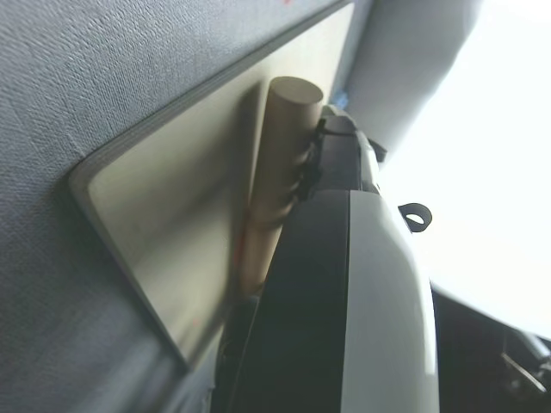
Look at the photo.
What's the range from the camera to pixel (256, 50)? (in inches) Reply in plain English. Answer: The z-distance from the camera to pixel (256, 50) is 5.3 in.
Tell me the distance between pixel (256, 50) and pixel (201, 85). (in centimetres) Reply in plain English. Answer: Going straight from pixel (256, 50) to pixel (201, 85) covers 3.9 cm.
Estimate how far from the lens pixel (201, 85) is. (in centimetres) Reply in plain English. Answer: The camera is separated from pixel (201, 85) by 11.2 cm.
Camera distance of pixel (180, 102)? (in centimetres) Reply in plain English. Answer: From the lens, pixel (180, 102) is about 10.5 cm away.
